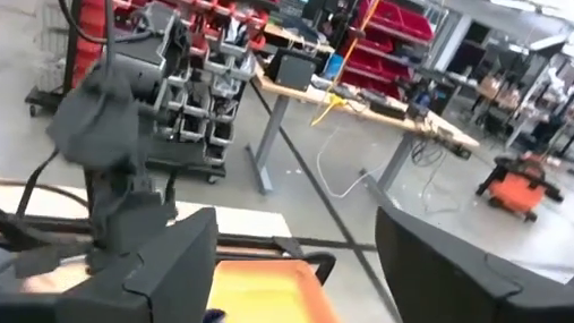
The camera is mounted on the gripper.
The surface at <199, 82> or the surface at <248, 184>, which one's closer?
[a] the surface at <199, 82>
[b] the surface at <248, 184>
a
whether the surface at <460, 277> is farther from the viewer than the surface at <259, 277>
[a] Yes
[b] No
b
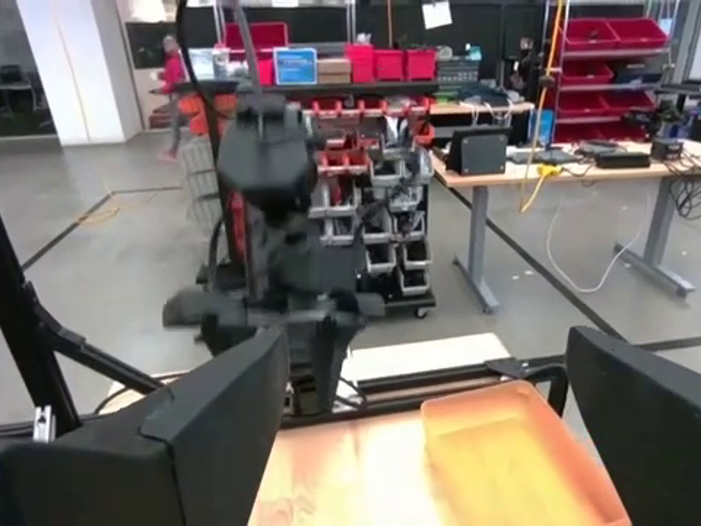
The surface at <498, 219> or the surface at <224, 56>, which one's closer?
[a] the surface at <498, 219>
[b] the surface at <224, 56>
b
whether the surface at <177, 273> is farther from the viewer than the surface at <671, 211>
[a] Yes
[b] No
a
